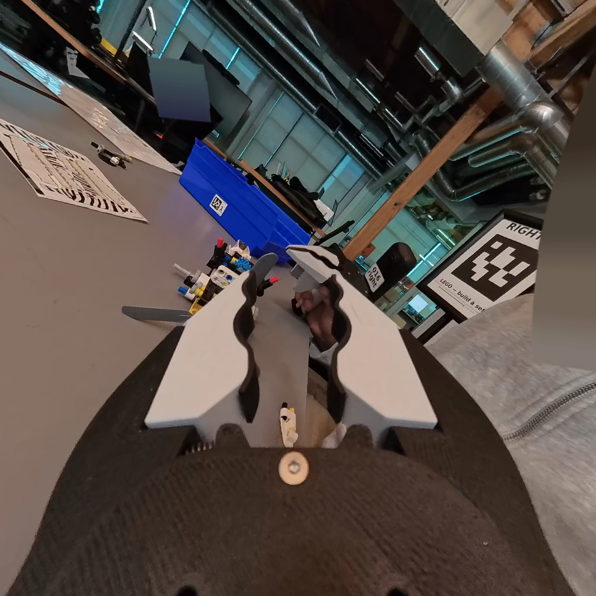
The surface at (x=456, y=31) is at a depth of 193 centimetres.
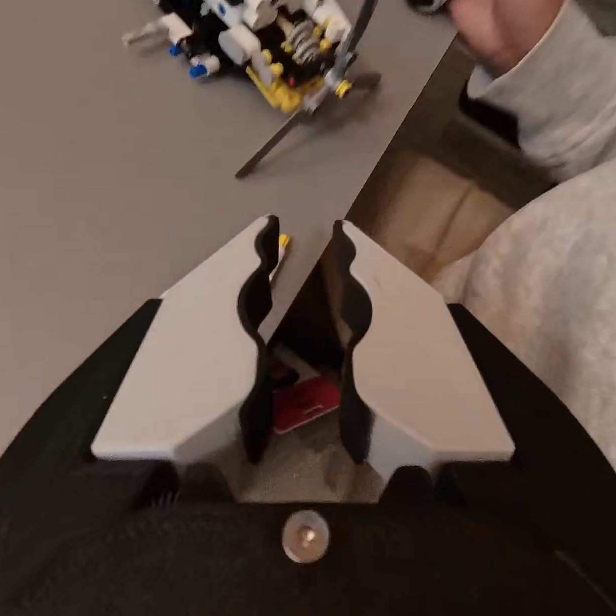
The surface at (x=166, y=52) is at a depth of 21 centimetres.
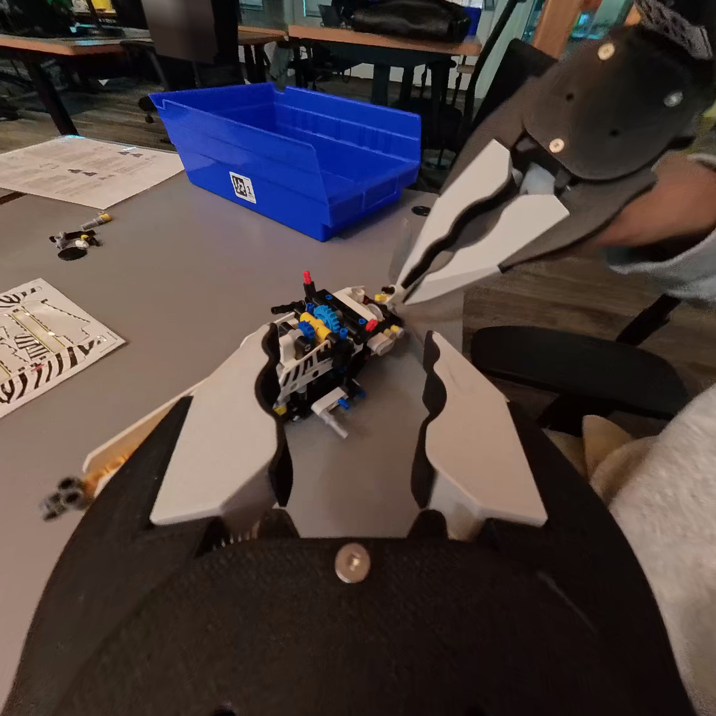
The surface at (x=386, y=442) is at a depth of 20 centimetres.
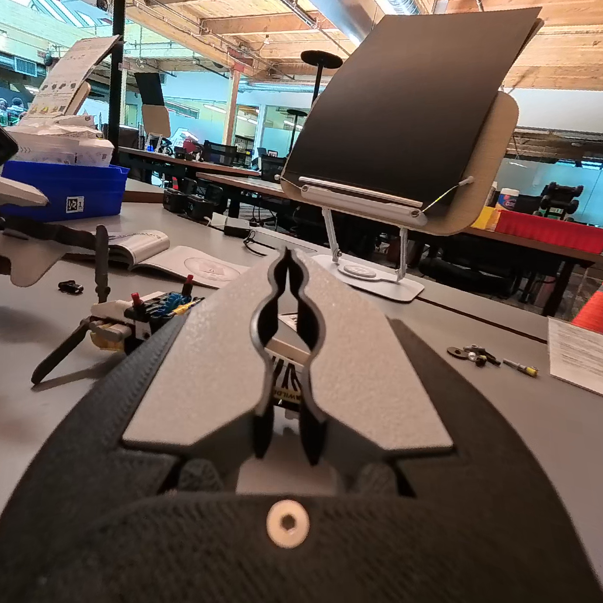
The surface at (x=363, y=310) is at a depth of 10 centimetres.
